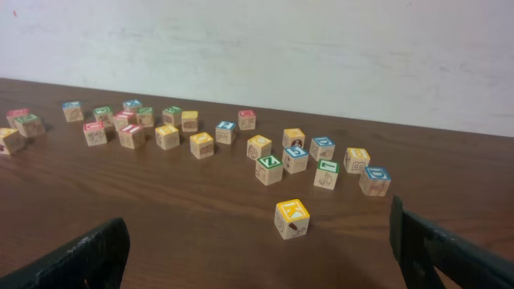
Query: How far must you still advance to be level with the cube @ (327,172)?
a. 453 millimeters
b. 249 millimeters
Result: b
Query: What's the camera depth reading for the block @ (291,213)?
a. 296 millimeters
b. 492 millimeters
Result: a
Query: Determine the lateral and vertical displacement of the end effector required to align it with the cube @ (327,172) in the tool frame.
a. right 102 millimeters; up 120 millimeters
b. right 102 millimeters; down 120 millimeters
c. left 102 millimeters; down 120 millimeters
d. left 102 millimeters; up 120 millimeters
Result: b
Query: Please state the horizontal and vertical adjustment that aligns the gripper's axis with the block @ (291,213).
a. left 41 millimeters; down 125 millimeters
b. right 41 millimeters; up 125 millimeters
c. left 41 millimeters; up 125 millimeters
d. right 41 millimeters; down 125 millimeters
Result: d
